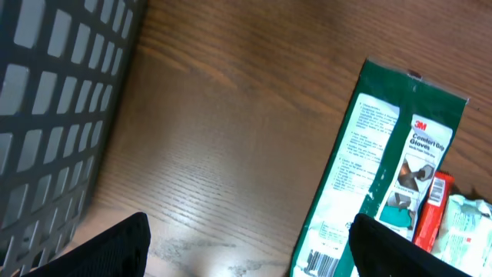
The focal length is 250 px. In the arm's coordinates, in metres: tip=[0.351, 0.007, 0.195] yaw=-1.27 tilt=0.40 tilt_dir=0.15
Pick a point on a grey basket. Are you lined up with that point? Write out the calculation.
Grey basket: at (67, 38)
Where the gripper would land: (236, 155)
Gap right in the image ≈ -0.107 m
Gap up in the image ≈ 0.091 m
Image right, in the arm's axes = (cos(yaw), sin(yaw)) = (cos(-1.27), sin(-1.27)) = (0.296, -0.955)
Image up, in the arm's axes = (-sin(yaw), cos(yaw)) = (0.955, 0.296)
Move = gap right × image right + gap up × image up = -0.107 × (0.296, -0.955) + 0.091 × (0.955, 0.296) = (0.055, 0.129) m
Goal = tip + move = (0.351, 0.007) + (0.055, 0.129) = (0.406, 0.136) m
Length of the move = √(0.055² + 0.129²) = 0.140 m
Lined up (within 0.02 m)? 0.140 ≥ 0.02, so no
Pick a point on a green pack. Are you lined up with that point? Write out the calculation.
Green pack: at (397, 131)
Where the gripper would land: (236, 155)
Gap right in the image ≈ 0.187 m
Gap up in the image ≈ 0.030 m
Image right, in the arm's axes = (cos(yaw), sin(yaw)) = (cos(-1.27), sin(-1.27)) = (0.296, -0.955)
Image up, in the arm's axes = (-sin(yaw), cos(yaw)) = (0.955, 0.296)
Move = gap right × image right + gap up × image up = 0.187 × (0.296, -0.955) + 0.030 × (0.955, 0.296) = (0.084, -0.170) m
Goal = tip + move = (0.351, 0.007) + (0.084, -0.170) = (0.435, -0.163) m
Length of the move = √(0.084² + (-0.170)²) = 0.190 m
Lined up (within 0.02 m)? 0.190 ≥ 0.02, so no
